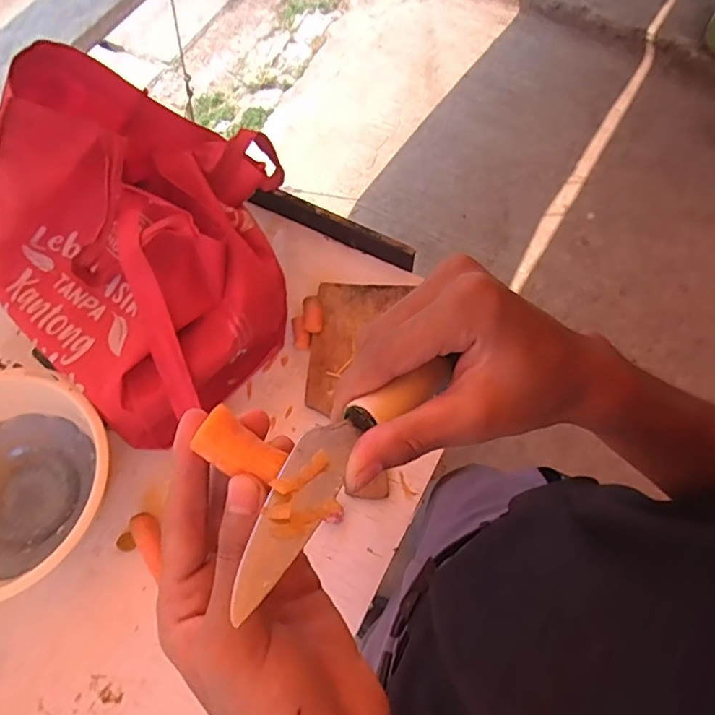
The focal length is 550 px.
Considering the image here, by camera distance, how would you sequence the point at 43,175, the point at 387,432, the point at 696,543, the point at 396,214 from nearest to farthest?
the point at 387,432
the point at 696,543
the point at 43,175
the point at 396,214

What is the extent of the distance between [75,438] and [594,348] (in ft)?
2.04

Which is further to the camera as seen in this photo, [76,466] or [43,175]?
[76,466]

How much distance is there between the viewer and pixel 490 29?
217.4 cm

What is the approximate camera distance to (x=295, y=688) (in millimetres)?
187

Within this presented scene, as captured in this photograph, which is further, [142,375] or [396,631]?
[142,375]

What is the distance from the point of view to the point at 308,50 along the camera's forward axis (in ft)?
7.21

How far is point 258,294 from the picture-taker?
651 mm

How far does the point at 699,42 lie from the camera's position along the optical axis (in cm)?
207.4

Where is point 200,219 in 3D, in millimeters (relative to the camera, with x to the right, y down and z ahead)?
(-178, -156, 619)

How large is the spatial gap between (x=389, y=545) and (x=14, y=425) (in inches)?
19.03

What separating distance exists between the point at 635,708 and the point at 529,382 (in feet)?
0.51

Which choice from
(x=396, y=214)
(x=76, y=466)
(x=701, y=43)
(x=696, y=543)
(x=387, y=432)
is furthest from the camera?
(x=701, y=43)

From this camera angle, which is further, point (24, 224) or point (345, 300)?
point (345, 300)

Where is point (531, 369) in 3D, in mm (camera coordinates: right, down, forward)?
(72, 5, 228)

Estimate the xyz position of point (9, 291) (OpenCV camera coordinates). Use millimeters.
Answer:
(-419, -80, 655)

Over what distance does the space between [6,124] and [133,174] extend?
183 mm

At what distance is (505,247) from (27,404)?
146.0cm

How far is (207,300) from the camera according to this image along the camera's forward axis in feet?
2.01

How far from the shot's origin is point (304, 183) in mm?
1805

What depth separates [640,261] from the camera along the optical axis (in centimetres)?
180.7

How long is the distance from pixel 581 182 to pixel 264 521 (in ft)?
6.66

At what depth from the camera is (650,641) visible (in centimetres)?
26.0
